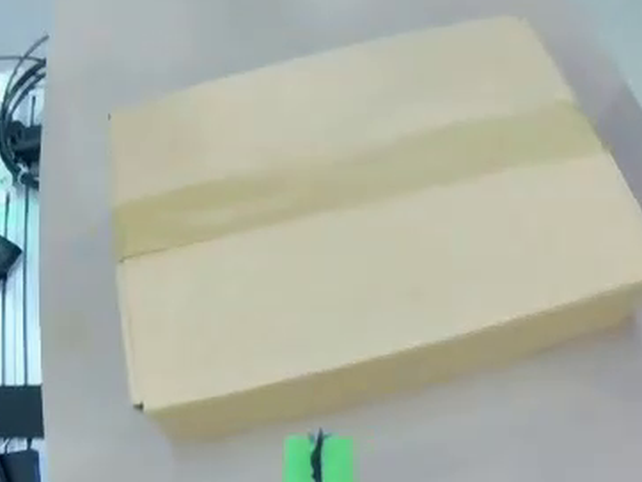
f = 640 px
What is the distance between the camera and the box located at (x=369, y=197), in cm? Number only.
42.0
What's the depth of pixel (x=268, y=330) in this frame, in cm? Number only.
38.0
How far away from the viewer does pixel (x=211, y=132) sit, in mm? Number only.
459
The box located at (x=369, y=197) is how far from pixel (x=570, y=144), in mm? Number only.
153
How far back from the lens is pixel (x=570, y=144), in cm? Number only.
43.1
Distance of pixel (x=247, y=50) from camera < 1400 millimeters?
yes
